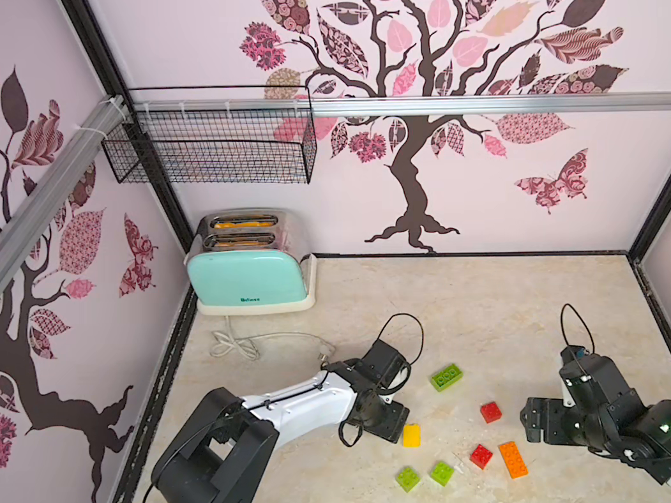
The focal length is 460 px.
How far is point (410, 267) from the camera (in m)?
1.221
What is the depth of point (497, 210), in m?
1.183
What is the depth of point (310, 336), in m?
1.075
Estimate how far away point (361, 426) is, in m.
0.796
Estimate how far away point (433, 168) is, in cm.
108.8
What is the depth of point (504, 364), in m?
1.029
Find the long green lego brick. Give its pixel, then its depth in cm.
(443, 381), 97.7 cm
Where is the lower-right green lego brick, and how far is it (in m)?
(442, 473), 0.856 m
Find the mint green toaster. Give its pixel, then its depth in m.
(237, 255), 1.006 m
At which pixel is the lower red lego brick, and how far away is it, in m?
(481, 456), 0.872 m
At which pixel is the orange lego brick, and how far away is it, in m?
(511, 454), 0.889 m
